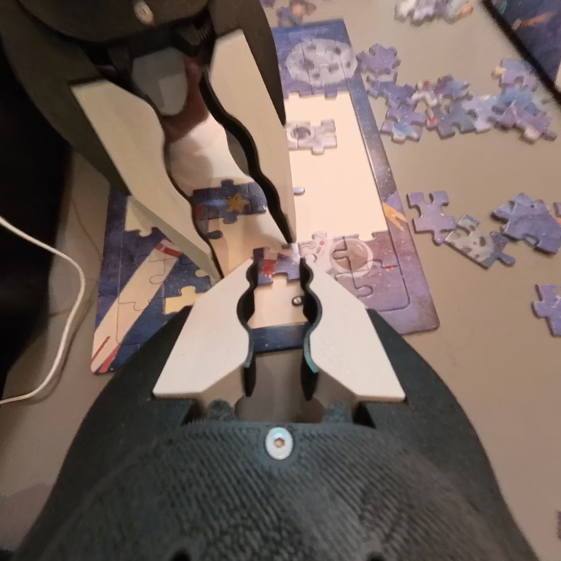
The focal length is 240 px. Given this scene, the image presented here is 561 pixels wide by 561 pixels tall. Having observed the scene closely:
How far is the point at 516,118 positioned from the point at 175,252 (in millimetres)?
281

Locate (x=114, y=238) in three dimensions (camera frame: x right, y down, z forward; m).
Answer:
(-0.122, -0.031, 0.174)

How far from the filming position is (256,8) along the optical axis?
0.337ft

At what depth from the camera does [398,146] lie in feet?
0.606

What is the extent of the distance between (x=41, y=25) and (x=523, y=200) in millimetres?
267

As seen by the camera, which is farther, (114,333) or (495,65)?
(495,65)

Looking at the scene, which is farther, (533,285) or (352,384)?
(533,285)

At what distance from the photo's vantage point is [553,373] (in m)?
0.133

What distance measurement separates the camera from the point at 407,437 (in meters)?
0.054

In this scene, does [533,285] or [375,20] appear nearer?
[533,285]

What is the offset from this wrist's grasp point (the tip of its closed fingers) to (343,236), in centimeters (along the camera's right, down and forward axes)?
(4.4, -1.7, 1.3)

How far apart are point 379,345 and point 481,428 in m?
0.109

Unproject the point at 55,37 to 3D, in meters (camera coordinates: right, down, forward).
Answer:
(-0.079, -0.086, 0.083)

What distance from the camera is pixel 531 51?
19.8 centimetres

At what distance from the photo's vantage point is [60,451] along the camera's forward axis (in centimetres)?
13.5

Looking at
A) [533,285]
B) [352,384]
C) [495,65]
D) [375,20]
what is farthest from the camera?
[375,20]

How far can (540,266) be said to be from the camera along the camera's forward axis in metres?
0.152

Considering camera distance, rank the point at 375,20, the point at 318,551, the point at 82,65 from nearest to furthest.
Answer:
the point at 318,551, the point at 82,65, the point at 375,20

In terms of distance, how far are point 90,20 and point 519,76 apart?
11.90 inches

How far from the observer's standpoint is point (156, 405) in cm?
6.0

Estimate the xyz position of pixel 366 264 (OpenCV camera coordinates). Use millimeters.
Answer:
(58, -11, 158)

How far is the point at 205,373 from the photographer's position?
0.068 metres

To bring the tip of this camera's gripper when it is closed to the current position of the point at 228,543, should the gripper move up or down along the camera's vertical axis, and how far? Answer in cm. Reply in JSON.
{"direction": "down", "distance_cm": 5.7}

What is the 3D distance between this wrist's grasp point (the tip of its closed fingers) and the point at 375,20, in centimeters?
26.9

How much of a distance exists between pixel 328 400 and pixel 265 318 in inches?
3.29

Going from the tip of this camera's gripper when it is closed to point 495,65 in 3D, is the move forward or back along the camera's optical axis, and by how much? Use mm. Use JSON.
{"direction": "forward", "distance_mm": 52}

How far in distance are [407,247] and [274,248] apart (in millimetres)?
90
